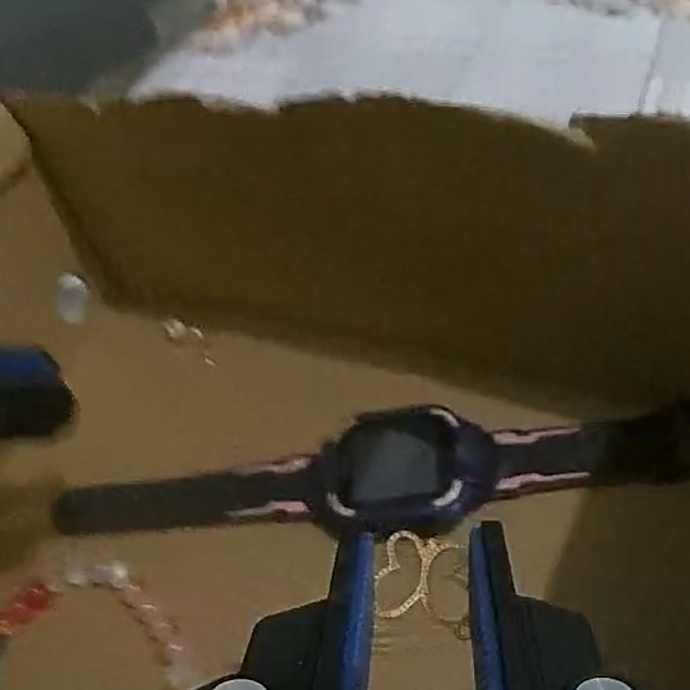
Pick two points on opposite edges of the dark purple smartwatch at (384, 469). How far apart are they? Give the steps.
True size ≈ 3.9 cm
Edge pixels: (384, 413), (386, 533)
Apparent size = √((386 − 384)² + (533 − 413)²) = 120 px
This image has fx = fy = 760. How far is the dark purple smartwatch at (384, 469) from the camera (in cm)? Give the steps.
Distance from the camera = focal length × true size ÷ apparent size = 760 × 3.9 ÷ 120 = 24.7 cm
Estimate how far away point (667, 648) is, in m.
0.196
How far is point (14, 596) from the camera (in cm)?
24.4
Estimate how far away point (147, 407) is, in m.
0.285
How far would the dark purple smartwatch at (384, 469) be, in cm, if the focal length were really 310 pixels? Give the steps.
Distance from the camera = focal length × true size ÷ apparent size = 310 × 3.9 ÷ 120 = 10.1 cm
